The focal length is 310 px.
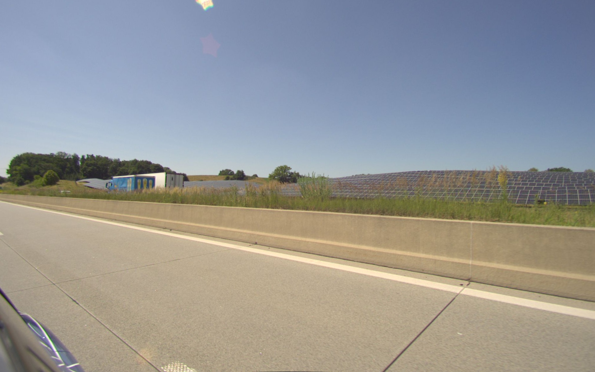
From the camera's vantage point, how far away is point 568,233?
415 cm

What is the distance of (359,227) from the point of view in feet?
20.4

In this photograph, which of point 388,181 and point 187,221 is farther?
point 187,221

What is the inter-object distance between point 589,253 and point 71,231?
1382 cm

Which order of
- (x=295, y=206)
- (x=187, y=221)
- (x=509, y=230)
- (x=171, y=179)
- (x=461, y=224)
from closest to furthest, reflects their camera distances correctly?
1. (x=509, y=230)
2. (x=461, y=224)
3. (x=295, y=206)
4. (x=187, y=221)
5. (x=171, y=179)

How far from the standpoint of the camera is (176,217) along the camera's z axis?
11.0 m

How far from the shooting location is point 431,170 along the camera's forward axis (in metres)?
5.66

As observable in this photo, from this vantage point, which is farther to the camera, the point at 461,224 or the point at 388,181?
the point at 388,181

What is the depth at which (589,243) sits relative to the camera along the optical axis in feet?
13.2

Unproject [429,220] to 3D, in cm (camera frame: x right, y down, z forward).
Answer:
(237, 59, 534)

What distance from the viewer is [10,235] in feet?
33.7

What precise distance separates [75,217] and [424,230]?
61.7 feet

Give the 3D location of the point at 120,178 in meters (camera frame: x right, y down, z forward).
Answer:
(-22.00, -0.76, 39.44)

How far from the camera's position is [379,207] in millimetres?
6319

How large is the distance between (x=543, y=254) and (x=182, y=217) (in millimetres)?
9640

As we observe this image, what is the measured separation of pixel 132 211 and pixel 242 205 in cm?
702

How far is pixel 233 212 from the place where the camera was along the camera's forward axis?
8.95 metres

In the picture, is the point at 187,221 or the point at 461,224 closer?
the point at 461,224

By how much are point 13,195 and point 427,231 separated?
50378mm

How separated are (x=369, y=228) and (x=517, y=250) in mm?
2358

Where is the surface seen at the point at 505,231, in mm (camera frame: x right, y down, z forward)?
(3190, 674, 4635)

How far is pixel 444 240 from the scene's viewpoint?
5.15 m

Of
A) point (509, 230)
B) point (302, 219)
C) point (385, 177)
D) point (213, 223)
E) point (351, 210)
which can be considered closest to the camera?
point (509, 230)
